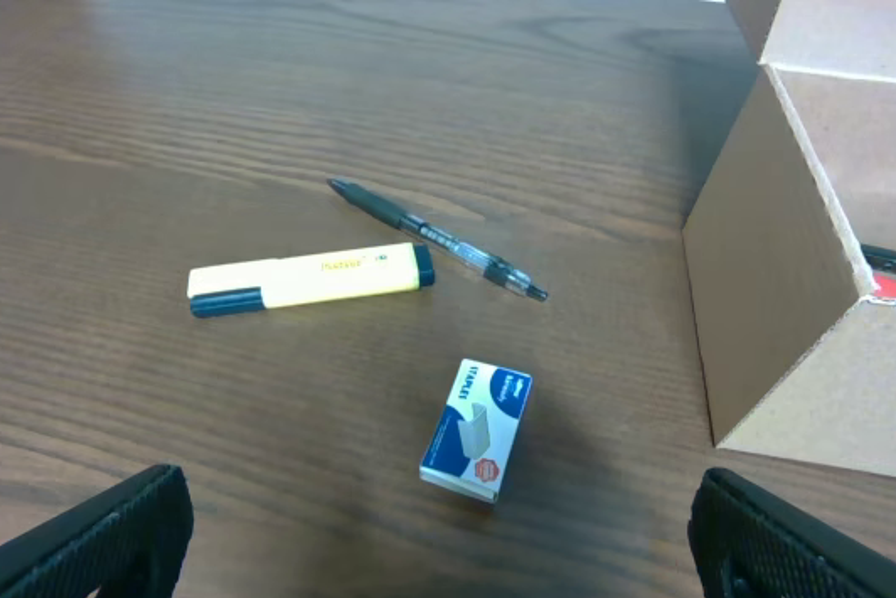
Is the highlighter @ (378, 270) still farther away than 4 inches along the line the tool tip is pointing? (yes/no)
yes

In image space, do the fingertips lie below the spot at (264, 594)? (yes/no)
no

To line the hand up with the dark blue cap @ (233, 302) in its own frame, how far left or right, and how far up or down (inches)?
left by 3.7 inches; down by 1.6 inches

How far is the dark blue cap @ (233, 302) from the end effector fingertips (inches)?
around 7.5 inches

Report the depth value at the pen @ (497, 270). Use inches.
around 11.0 inches

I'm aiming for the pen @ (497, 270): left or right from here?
right

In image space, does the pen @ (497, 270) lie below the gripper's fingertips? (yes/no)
no

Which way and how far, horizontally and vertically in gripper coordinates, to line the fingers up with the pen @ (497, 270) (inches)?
right by 1.2 inches; down by 1.4 inches

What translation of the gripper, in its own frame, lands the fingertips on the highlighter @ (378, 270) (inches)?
left by 1.1 inches; down by 1.2 inches; forward by 6.9 inches

